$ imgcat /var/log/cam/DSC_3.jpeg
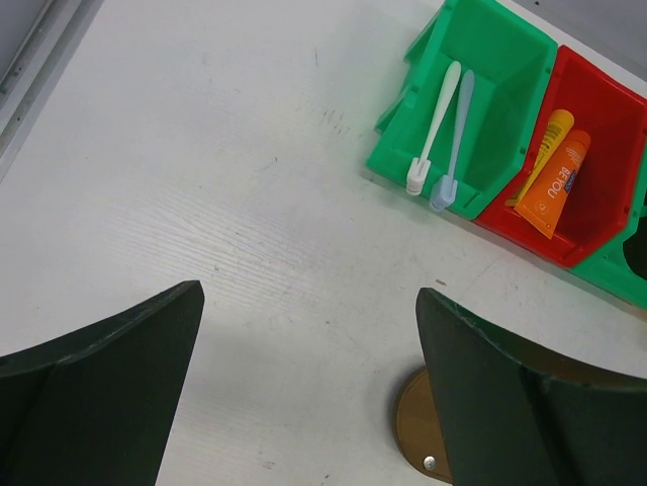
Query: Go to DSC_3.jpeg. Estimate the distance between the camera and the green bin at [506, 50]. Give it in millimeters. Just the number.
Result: 392
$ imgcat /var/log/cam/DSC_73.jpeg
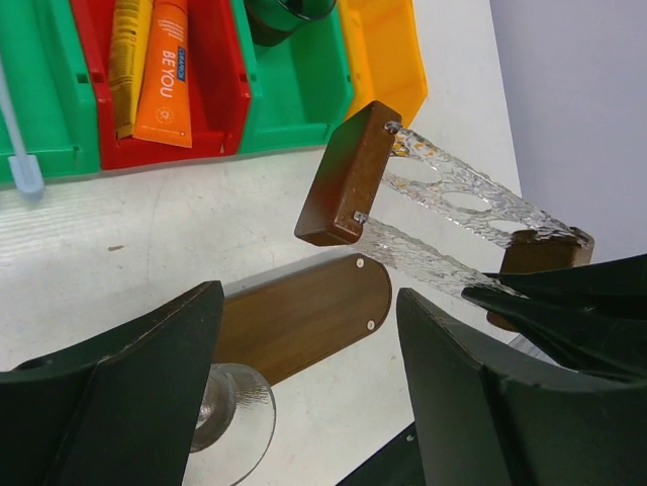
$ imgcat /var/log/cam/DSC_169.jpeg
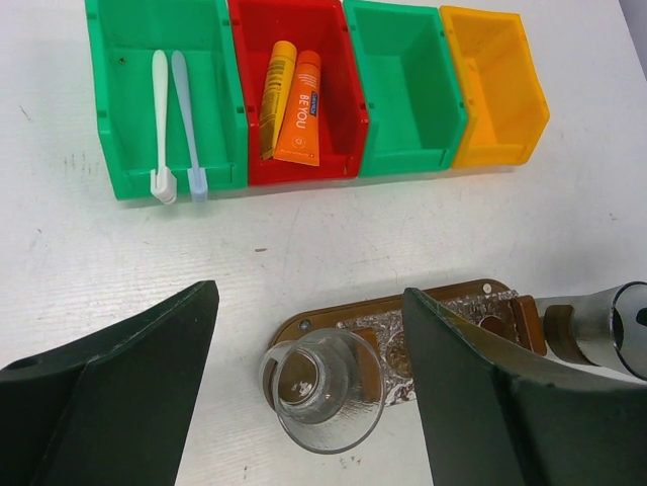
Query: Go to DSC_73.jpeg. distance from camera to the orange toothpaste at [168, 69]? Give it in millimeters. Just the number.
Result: 330
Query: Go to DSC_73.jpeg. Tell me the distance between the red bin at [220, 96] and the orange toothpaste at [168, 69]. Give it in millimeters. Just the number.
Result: 48
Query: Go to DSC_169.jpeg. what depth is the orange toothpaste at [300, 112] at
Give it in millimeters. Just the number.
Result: 410
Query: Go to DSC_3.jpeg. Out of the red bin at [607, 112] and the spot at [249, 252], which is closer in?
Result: spot at [249, 252]
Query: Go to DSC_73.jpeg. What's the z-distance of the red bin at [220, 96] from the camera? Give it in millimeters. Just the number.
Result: 357
